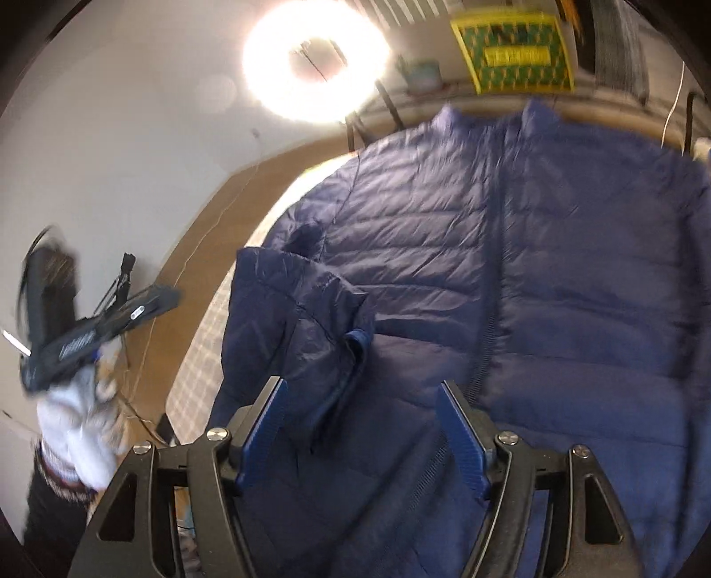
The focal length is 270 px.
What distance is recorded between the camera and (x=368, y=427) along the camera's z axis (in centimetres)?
18.0

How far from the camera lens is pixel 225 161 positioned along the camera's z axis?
89.16 inches

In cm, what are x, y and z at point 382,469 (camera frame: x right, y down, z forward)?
(1.7, 10.2, 15.5)

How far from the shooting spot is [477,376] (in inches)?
6.57

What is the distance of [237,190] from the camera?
6.541ft

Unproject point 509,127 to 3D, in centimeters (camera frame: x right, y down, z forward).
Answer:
(21.0, -25.0, 27.4)

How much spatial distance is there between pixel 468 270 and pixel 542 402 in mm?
124

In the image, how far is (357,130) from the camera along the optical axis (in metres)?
0.558

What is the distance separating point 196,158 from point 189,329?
6.771ft

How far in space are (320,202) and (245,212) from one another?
138.8 cm

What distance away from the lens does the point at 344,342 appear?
206 millimetres

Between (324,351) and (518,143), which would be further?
(518,143)

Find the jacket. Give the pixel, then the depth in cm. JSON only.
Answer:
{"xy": [556, 276], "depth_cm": 16.9}

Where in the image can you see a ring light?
[316, 62]

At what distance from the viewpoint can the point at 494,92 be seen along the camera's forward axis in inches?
22.12

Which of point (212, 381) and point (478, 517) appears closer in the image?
point (478, 517)

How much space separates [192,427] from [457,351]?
0.409m

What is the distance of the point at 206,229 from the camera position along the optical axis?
1.869m

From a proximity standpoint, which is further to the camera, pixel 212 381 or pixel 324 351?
pixel 212 381
